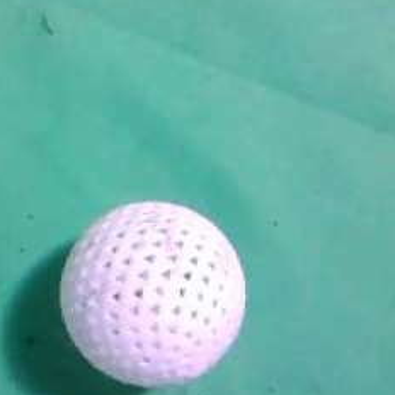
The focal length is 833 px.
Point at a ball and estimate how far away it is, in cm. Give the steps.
Location: (152, 295)
Edges: (153, 201), (153, 387)
Size in pixels = 387 - 201 = 186 px
True size ≈ 4.0 cm
Distance = focal length * true size / size in pixels = 833 * 4.0 / 186 = 17.9 cm
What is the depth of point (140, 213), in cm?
18.2
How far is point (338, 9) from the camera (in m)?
0.211
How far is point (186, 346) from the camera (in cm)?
17.2
